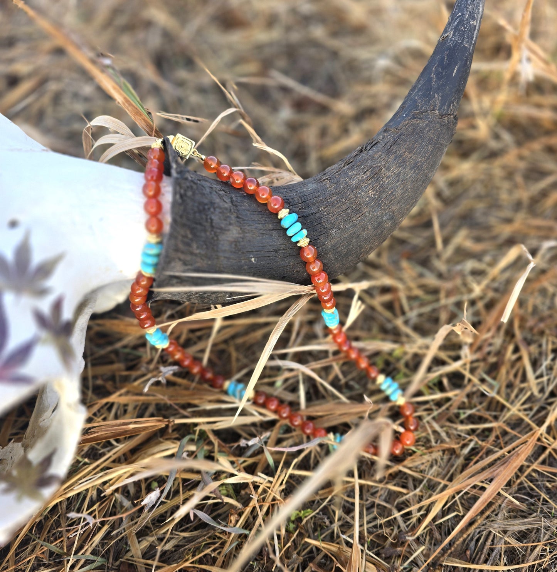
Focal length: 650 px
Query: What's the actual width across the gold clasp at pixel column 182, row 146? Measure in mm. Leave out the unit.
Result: 10
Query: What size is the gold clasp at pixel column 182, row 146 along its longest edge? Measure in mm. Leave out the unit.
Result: 23
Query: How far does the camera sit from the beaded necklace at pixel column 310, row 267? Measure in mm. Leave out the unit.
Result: 312
